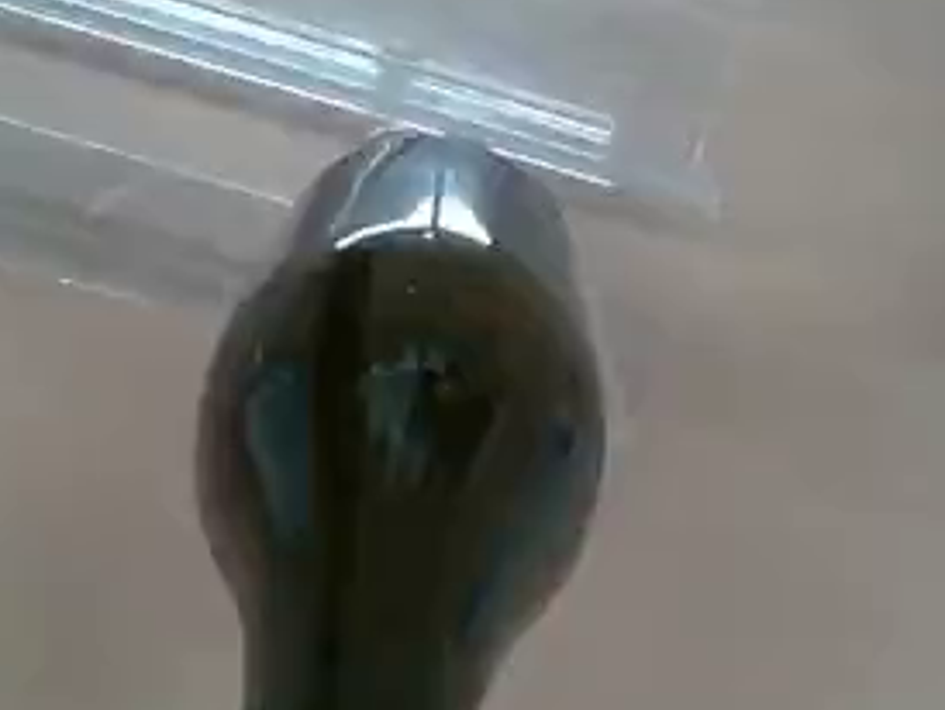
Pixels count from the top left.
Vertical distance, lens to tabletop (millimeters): 528
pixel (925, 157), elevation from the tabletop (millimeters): 0
